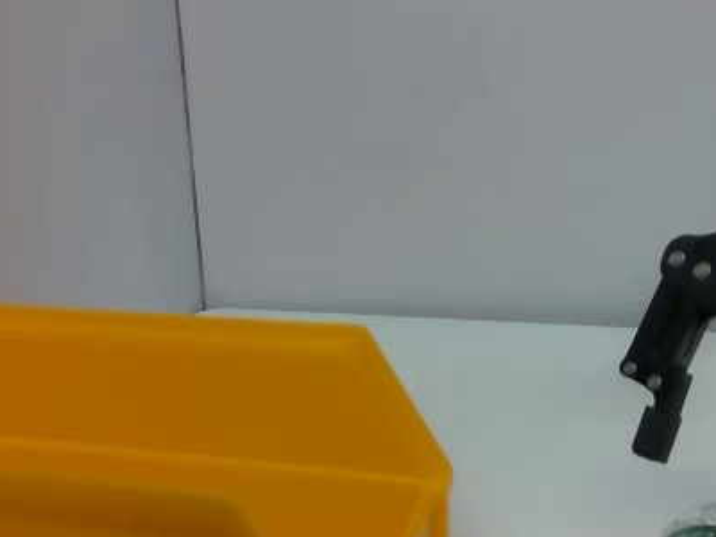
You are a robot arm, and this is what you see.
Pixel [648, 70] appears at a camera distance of 718 mm.
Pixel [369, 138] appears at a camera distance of 775 mm.
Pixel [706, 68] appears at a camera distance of 709 mm.
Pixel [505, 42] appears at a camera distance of 734 mm.
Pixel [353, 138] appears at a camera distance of 778 mm.
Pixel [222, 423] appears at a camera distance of 446 mm.
